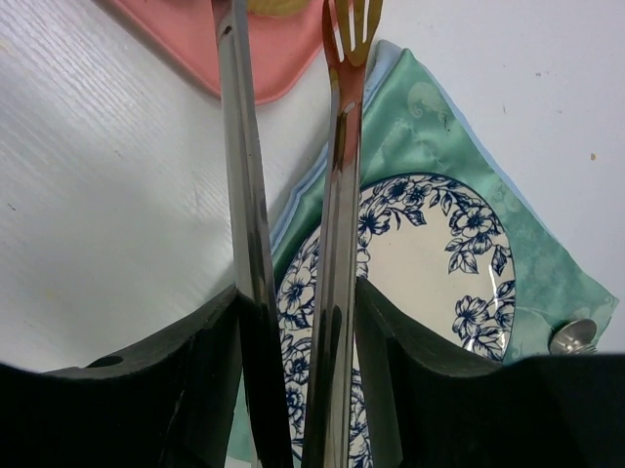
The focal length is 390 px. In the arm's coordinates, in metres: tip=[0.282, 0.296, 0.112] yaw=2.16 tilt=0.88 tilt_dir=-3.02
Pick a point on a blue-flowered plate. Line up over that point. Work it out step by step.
Blue-flowered plate: pixel (435, 253)
Where the gripper would land: (236, 256)
Offset right in the image ≈ 0.144 m
Offset up in the image ≈ -0.009 m
Image right, in the arm's axes = (cos(yaw), sin(yaw)) = (cos(2.16), sin(2.16)) = (-0.556, 0.831)
Image up, in the arm's axes = (-sin(yaw), cos(yaw)) = (-0.831, -0.556)
Move = offset right · image right + offset up · image up = 0.144 · (-0.556, 0.831) + (-0.009) · (-0.831, -0.556) = (-0.073, 0.125) m
New position = tip + move = (0.282, 0.296) + (-0.073, 0.125) = (0.209, 0.421) m
Distance to move = √((-0.073)² + 0.125²) = 0.145 m
Lined up to begin with (within 0.02 m)? 0.145 ≥ 0.02, so no
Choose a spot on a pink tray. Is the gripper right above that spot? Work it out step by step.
Pink tray: pixel (285, 44)
Where the gripper would land: (236, 256)
Offset right in the image ≈ 0.029 m
Offset up in the image ≈ 0.119 m
Image right, in the arm's axes = (cos(yaw), sin(yaw)) = (cos(2.16), sin(2.16)) = (-0.556, 0.831)
Image up, in the arm's axes = (-sin(yaw), cos(yaw)) = (-0.831, -0.556)
Move = offset right · image right + offset up · image up = 0.029 · (-0.556, 0.831) + 0.119 · (-0.831, -0.556) = (-0.115, -0.042) m
New position = tip + move = (0.282, 0.296) + (-0.115, -0.042) = (0.167, 0.254) m
Distance to move = √((-0.115)² + (-0.042)²) = 0.122 m
Lined up (within 0.02 m)? 0.122 ≥ 0.02, so no
